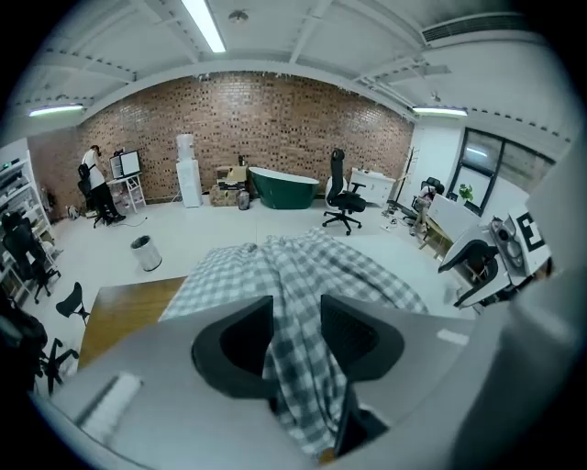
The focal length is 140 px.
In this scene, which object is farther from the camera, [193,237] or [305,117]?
[305,117]

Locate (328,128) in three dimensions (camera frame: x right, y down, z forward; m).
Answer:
(0.679, -2.164, 2.589)

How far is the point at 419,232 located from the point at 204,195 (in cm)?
440.8

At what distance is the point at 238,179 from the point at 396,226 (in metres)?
3.256

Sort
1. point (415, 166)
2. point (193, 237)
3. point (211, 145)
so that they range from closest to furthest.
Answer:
point (193, 237)
point (211, 145)
point (415, 166)

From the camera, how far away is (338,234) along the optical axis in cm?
205.7

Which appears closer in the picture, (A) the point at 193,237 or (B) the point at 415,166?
(A) the point at 193,237

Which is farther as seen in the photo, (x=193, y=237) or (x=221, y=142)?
(x=221, y=142)

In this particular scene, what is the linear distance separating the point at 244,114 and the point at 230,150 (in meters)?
0.733

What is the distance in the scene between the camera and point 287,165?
279.8cm

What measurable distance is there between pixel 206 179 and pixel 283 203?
5.574 feet

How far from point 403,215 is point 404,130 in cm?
254.9

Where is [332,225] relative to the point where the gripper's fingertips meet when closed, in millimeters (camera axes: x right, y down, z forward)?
(579, -109, 2169)

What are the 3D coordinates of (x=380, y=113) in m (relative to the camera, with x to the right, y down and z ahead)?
(2.102, -2.936, 2.588)

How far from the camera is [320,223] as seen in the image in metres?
2.285

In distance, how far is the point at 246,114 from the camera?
206.0 centimetres

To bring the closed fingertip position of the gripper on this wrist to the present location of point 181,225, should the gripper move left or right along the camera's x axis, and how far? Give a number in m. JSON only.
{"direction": "left", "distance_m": 1.811}

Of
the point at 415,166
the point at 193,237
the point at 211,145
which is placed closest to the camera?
the point at 193,237

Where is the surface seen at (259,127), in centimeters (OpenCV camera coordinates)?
(-73.4, -194.4, 225.3)

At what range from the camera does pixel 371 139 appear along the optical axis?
2.910 metres

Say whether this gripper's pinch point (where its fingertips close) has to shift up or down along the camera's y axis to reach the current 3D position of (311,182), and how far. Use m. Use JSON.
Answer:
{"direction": "up", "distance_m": 0.970}

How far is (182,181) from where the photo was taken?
1967 millimetres

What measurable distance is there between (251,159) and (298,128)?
3.717 ft

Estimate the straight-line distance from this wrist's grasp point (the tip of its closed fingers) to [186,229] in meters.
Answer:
2.312

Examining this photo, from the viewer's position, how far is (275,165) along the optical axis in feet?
8.952

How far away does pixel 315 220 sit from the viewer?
2.353m

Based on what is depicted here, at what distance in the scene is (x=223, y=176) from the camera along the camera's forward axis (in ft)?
7.256
